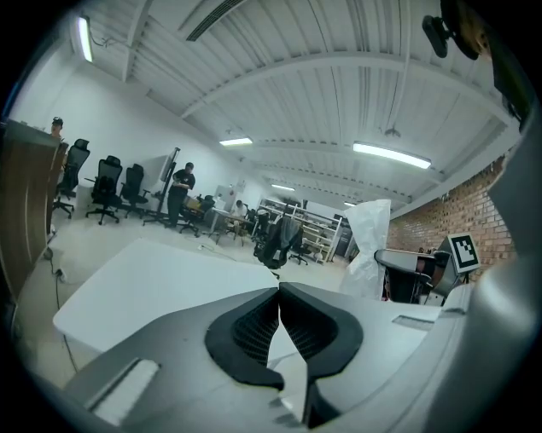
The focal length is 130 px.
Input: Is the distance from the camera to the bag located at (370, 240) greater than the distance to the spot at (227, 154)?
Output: no
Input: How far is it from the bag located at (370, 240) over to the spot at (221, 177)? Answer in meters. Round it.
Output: It's about 4.51 meters.
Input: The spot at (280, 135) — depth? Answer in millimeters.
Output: The camera is 2570 millimeters from the spot at (280, 135).
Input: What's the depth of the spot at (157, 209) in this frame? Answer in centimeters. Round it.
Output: Close to 271 centimeters.
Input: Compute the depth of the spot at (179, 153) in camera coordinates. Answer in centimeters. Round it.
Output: Depth: 283 centimeters.
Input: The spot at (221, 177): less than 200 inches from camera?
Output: yes
